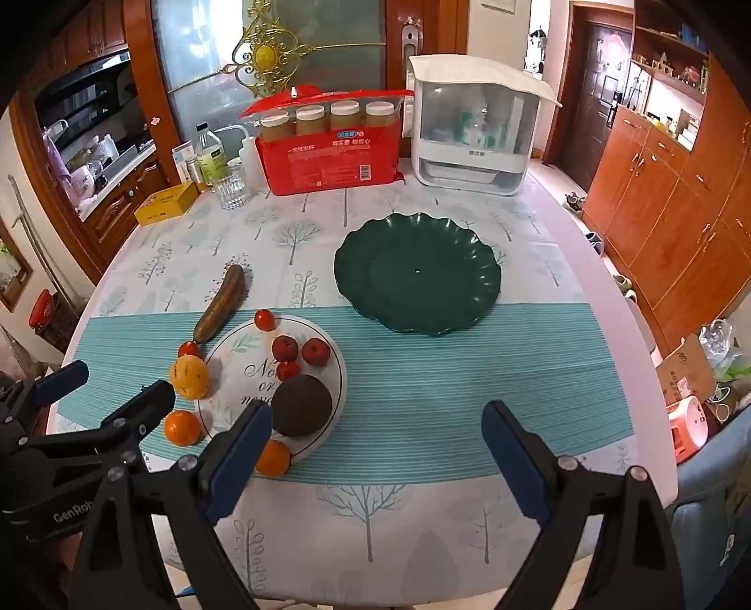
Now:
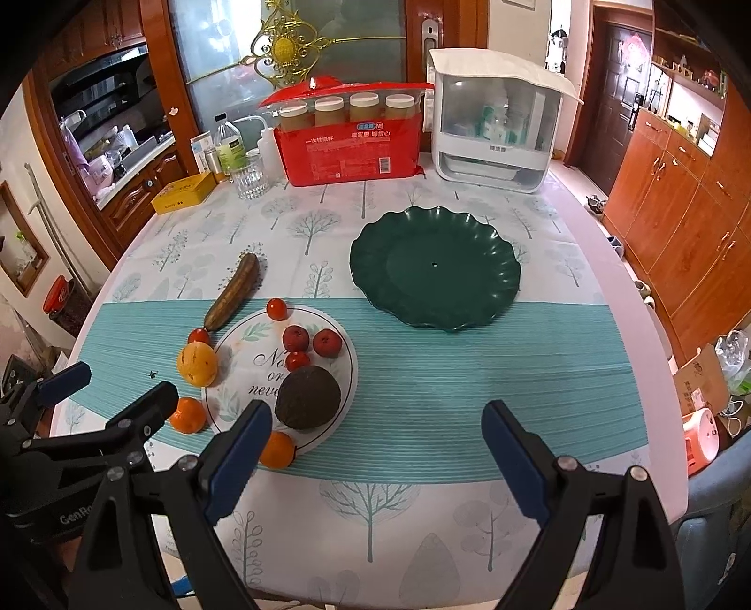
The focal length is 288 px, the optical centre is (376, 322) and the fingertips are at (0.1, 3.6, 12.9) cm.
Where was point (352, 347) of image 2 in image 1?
[340, 355]
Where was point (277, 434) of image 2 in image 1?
[273, 442]
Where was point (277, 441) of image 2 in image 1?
[272, 450]
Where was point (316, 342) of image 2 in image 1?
[305, 351]
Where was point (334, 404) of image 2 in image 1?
[326, 411]
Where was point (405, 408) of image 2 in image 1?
[394, 412]
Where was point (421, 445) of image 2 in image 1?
[411, 446]
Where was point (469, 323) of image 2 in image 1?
[453, 327]
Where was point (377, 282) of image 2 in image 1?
[361, 289]
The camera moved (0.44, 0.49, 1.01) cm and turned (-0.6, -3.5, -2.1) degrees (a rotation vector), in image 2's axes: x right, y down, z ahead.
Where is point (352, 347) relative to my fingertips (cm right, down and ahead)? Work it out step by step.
In image 1: (340, 355)
Lens distortion: small
Corrected for the turn = (340, 355) rotated by (0.6, 3.5, 2.1) degrees = (357, 351)
Disparity in x = 357 - 352 = 5 px, too small to triangulate
Depth by eye ≈ 34.1 cm
Right of the camera = (x - centre x) × depth / focal length = (352 - 376) × 34.1 / 288 = -2.8 cm
Down from the camera = (y - centre y) × depth / focal length = (347 - 322) × 34.1 / 288 = 3.0 cm
Offset = (right, down, depth) - fingertips = (-2.8, 3.0, 34.1) - (0.1, 3.6, 12.9) = (-2.9, -0.6, 21.2) cm
Would closing now pinch that exact spot? no
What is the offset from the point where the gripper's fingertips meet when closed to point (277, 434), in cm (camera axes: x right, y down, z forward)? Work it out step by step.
In image 1: (273, 442)
Lens distortion: too large to triangulate
Depth by eye ≈ 25.8 cm
Right of the camera ≈ -9.8 cm
Down from the camera ≈ 11.1 cm
Offset = (right, down, depth) - fingertips = (-9.8, 11.1, 25.8) - (0.1, 3.6, 12.9) = (-9.9, 7.5, 12.9) cm
Would closing now pinch that exact spot? no
